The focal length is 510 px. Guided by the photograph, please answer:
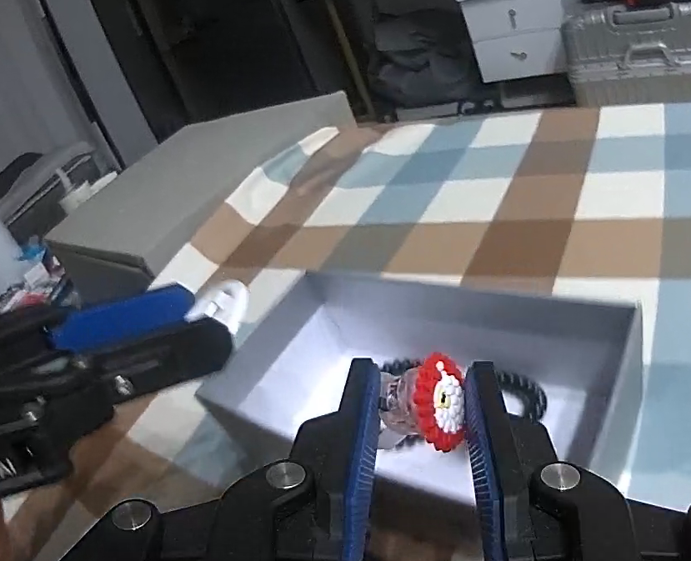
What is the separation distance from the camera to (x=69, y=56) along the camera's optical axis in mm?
2691

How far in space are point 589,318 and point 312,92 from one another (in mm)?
1991

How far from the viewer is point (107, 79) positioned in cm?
269.2

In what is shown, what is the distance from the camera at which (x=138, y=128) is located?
2855mm

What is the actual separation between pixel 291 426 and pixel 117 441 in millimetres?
153

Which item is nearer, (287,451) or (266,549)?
(266,549)

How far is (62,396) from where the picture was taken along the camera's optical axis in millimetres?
120

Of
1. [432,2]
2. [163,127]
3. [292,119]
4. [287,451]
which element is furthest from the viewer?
[163,127]

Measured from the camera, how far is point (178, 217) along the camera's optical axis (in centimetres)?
51.3

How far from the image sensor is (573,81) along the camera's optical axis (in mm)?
1243

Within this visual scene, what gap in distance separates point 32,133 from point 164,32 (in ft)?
4.259

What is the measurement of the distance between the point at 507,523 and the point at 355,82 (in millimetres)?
2152

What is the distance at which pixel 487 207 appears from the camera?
15.28 inches

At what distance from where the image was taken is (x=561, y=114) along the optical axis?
46.7cm

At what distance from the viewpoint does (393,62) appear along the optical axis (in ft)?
6.152

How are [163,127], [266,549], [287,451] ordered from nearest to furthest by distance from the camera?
1. [266,549]
2. [287,451]
3. [163,127]

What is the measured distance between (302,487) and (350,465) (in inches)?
0.40

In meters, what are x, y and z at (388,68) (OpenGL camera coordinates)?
(0.151, 0.827, -1.891)

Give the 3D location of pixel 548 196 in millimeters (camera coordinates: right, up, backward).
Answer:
(153, 64, -366)

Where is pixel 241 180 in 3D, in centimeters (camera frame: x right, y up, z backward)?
(-11.6, 10.8, -55.1)

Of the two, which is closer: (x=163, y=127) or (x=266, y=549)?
(x=266, y=549)

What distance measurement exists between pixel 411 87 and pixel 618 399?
188.2cm

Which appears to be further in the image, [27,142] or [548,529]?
[27,142]
